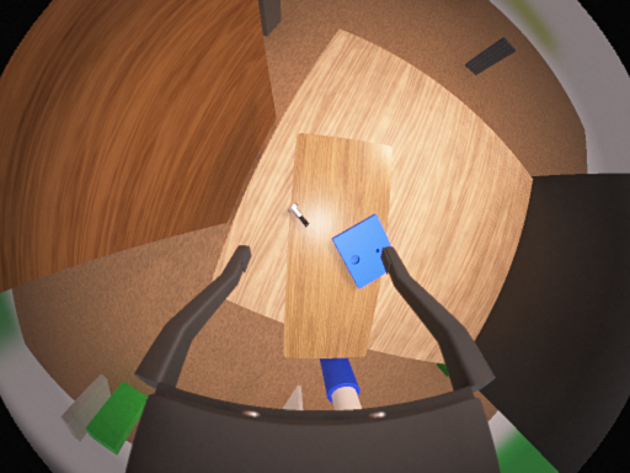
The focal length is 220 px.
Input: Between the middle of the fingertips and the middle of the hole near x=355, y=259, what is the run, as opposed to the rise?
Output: 12.7 centimetres
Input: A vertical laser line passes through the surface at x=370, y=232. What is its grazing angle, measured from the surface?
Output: 90 degrees
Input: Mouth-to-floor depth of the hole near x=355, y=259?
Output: 1.0 centimetres
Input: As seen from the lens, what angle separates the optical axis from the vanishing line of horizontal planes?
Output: 81 degrees
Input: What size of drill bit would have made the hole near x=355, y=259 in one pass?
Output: 2.0 centimetres
